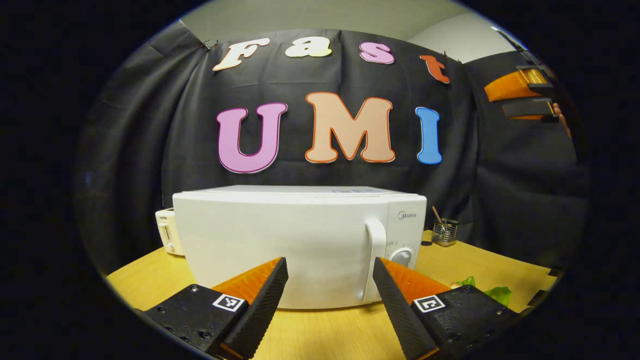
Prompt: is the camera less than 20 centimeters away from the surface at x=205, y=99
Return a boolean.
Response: False

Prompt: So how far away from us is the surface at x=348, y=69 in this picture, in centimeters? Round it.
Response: Approximately 59 centimeters

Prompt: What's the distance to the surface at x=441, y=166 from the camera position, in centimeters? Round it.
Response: Approximately 62 centimeters

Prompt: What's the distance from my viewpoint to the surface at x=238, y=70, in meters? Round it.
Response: Approximately 0.60 meters

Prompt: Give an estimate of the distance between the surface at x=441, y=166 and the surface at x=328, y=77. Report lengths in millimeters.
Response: Approximately 638 millimeters

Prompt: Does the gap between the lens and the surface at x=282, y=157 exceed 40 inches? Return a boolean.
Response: False

